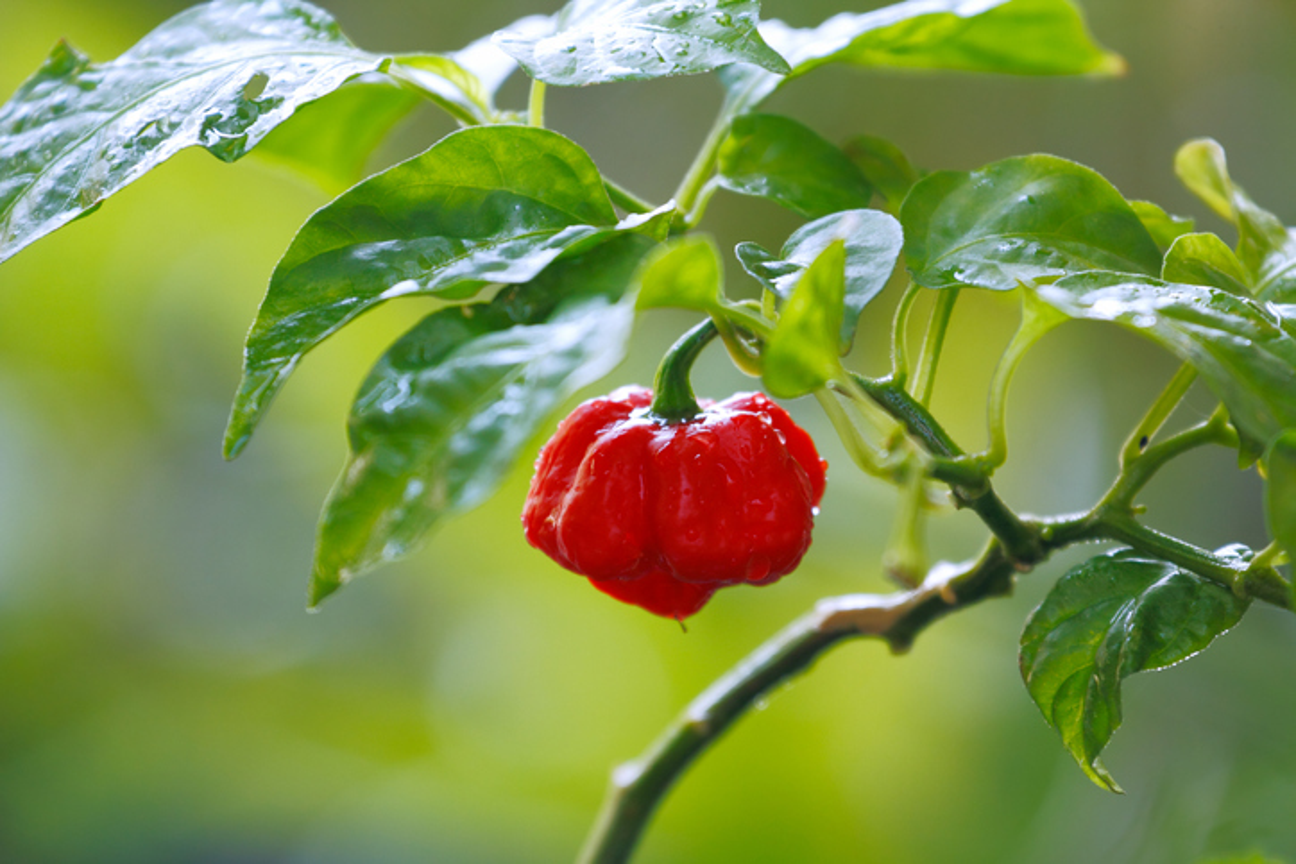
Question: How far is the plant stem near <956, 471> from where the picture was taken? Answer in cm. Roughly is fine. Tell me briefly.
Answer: The distance between the lens and the plant stem near <956, 471> is 20 cm.

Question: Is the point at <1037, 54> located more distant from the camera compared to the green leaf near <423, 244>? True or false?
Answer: True.

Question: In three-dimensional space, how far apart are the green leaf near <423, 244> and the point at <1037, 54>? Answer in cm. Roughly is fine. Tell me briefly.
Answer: Going straight from the green leaf near <423, 244> to the point at <1037, 54> covers 13 cm.

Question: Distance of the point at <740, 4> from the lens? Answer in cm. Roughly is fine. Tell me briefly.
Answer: In camera coordinates, the point at <740, 4> has a depth of 20 cm.

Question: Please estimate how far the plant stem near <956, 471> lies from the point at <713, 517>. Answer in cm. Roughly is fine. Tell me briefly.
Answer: The 3D distance between the plant stem near <956, 471> and the point at <713, 517> comes to 4 cm.

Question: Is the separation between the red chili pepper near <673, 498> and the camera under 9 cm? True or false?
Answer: False.

